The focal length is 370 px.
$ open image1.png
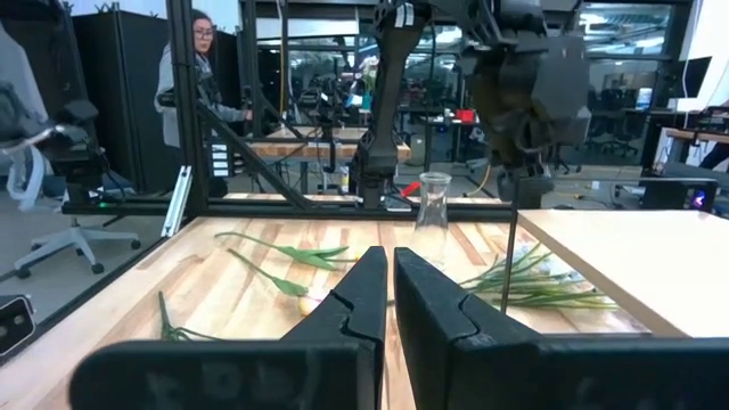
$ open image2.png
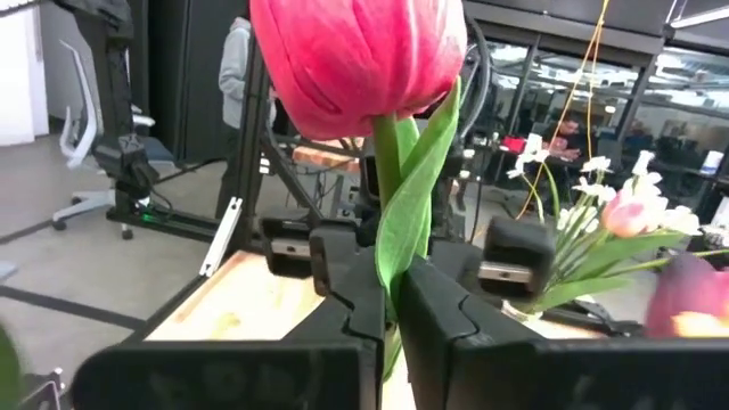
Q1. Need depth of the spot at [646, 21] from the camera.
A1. 151 inches

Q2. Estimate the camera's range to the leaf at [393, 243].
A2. 4 inches

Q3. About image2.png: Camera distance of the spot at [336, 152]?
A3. 70 inches

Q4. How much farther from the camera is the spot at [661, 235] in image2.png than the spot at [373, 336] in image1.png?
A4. 11 inches

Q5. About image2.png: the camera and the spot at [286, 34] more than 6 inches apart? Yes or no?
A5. no

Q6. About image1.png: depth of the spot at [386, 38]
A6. 24 inches

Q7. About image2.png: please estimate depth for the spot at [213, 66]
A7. 131 inches

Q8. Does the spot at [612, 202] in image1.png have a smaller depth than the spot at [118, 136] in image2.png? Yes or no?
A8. no

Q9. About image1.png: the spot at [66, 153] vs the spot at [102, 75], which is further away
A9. the spot at [102, 75]

